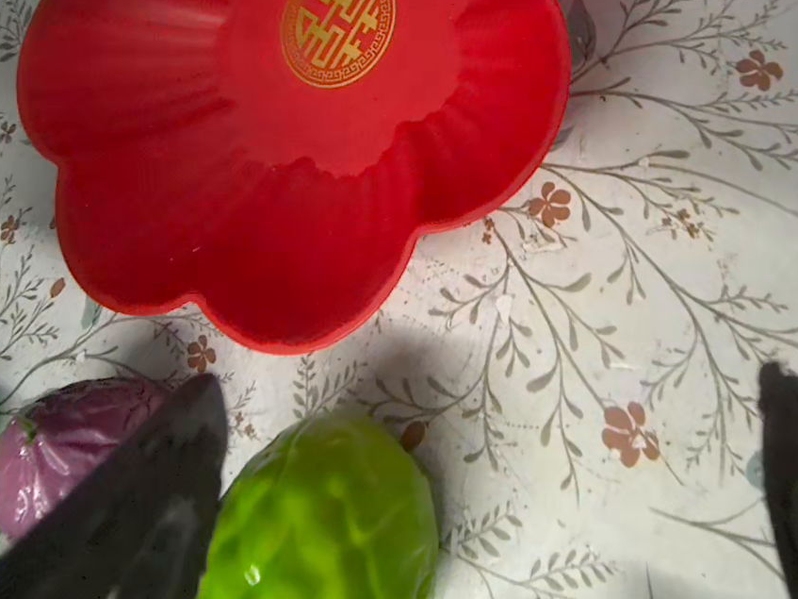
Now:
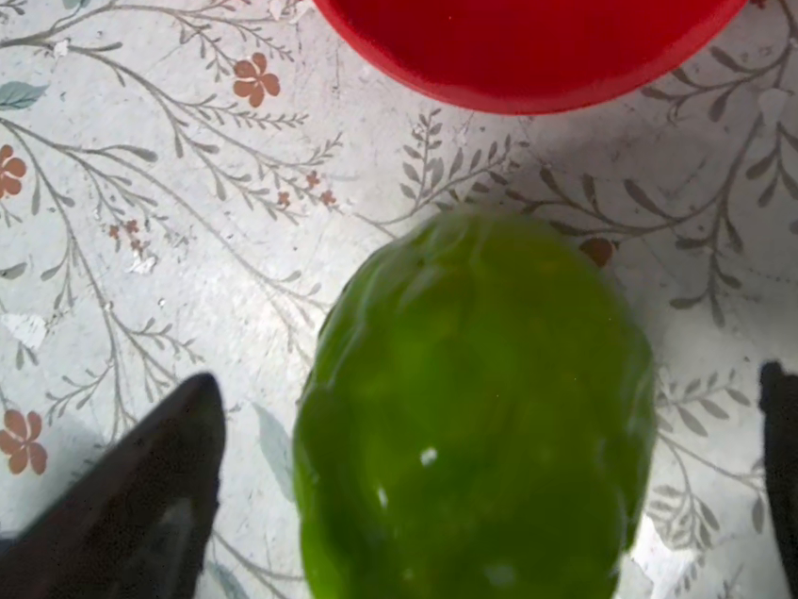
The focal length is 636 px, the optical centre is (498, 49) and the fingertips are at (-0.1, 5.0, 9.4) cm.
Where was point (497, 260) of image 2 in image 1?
[305, 443]
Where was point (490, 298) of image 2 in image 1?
[290, 468]
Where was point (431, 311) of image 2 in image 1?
[257, 482]
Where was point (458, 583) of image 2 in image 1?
out of view
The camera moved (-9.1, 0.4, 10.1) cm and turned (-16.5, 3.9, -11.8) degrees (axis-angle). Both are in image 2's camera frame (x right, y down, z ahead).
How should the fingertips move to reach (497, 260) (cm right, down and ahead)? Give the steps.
In image 1: (305, 443)
Lens distortion: small
Without the rotation = (305, 443) rotated by (16.5, -3.9, 11.8) degrees = (229, 185)
Shift in x = 229 − 497 = -268 px
Pixels from centre = 229 − 498 = -269 px
Depth = (focal length × move right − pixels from centre × move ahead) / shift = (636 × (-9.1) − (-269) × 10.1) / (-268) = (-5787.6 − (-2716.9)) / (-268) = -3070.7 / (-268) = 11.5 cm
Right of the camera ≈ 0.0 cm
Down from the camera ≈ 3.6 cm
Offset = (right, down, depth) − fingertips = (0.0, 3.6, 11.5) − (-0.1, 5.0, 9.4) = (0.1, -1.4, 2.1) cm
Would the fingertips close on that exact spot? no
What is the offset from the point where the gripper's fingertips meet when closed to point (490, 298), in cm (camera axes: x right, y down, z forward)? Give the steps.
In image 1: (290, 468)
Lens distortion: small
Without the rotation = (290, 468) rotated by (16.5, -3.9, 11.8) degrees = (213, 202)
Shift in x = 213 − 490 = -277 px
Pixels from centre = 213 − 498 = -285 px
Depth = (focal length × move right − pixels from centre × move ahead) / shift = (636 × (-9.1) − (-285) × 10.1) / (-277) = (-5787.6 − (-2878.5)) / (-277) = -2909.1 / (-277) = 10.5 cm
Right of the camera ≈ -0.1 cm
Down from the camera ≈ 3.8 cm
Offset = (right, down, depth) − fingertips = (-0.1, 3.8, 10.5) − (-0.1, 5.0, 9.4) = (0.0, -1.2, 1.1) cm
Would the fingertips close on that exact spot? maybe
